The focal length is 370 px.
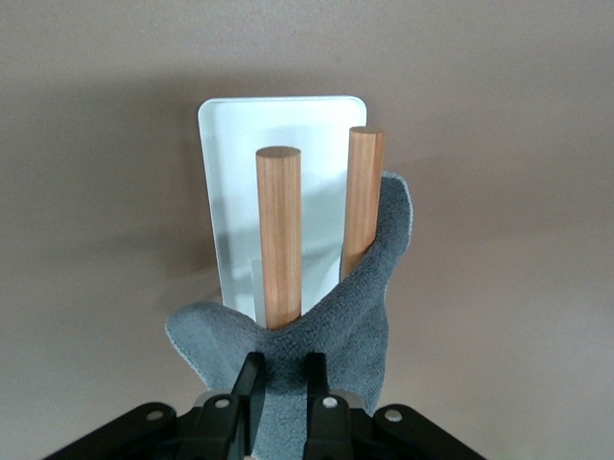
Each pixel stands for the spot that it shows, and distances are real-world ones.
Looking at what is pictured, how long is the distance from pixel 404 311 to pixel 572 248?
17.0 centimetres

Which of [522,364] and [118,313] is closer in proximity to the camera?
[118,313]

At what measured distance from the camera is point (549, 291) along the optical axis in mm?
365

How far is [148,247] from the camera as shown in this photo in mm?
256

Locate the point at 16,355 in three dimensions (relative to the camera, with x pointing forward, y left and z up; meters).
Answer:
(0.274, 0.217, -0.090)

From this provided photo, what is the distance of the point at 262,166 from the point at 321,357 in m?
0.083

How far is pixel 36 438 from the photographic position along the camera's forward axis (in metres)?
0.315

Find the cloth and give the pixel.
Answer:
(318, 331)

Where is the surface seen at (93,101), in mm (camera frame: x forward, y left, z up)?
(209, 123, 75)

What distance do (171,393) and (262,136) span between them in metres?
0.237

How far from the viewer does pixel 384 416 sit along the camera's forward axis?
109 millimetres

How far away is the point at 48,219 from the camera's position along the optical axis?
23.4cm

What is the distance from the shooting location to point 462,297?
343 millimetres

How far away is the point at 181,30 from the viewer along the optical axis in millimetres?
202

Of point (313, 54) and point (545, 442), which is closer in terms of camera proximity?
point (313, 54)

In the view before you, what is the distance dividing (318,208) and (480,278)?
0.573ft

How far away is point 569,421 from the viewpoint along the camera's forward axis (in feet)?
1.629

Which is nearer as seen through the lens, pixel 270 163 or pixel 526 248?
pixel 270 163
